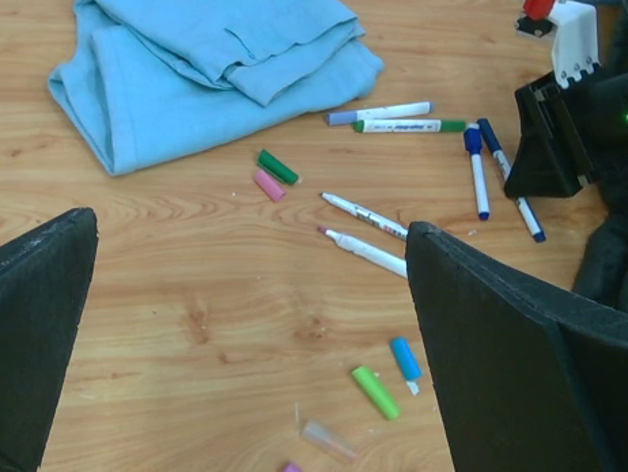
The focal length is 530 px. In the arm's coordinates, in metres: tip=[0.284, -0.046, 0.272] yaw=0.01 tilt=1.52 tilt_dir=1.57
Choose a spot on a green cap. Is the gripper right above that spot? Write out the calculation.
Green cap: pixel (381, 397)
Where the gripper would land: (185, 417)
Offset right in the image ≈ 0.138 m
Offset up in the image ≈ 0.020 m
Image right, in the arm's axes = (cos(yaw), sin(yaw)) = (cos(0.01), sin(0.01)) = (1.000, 0.010)
Image up, in the arm's axes = (-sin(yaw), cos(yaw)) = (-0.010, 1.000)
Move = offset right · image right + offset up · image up = 0.138 · (1.000, 0.010) + 0.020 · (-0.010, 1.000) = (0.138, 0.021) m
Target = tip + move = (0.284, -0.046) + (0.138, 0.021) = (0.422, -0.025) m
Distance to move = √(0.138² + 0.021²) = 0.140 m
Lined up (within 0.02 m)? 0.140 ≥ 0.02, so no
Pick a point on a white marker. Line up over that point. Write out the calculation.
White marker: pixel (350, 244)
Where the gripper would land: (185, 417)
Offset right in the image ≈ 0.124 m
Offset up in the image ≈ 0.141 m
Image right, in the arm's axes = (cos(yaw), sin(yaw)) = (cos(0.01), sin(0.01)) = (1.000, 0.010)
Image up, in the arm's axes = (-sin(yaw), cos(yaw)) = (-0.010, 1.000)
Move = offset right · image right + offset up · image up = 0.124 · (1.000, 0.010) + 0.141 · (-0.010, 1.000) = (0.123, 0.142) m
Target = tip + move = (0.284, -0.046) + (0.123, 0.142) = (0.407, 0.096) m
Distance to move = √(0.123² + 0.142²) = 0.188 m
Already lined up (within 0.02 m)? 0.188 ≥ 0.02, so no
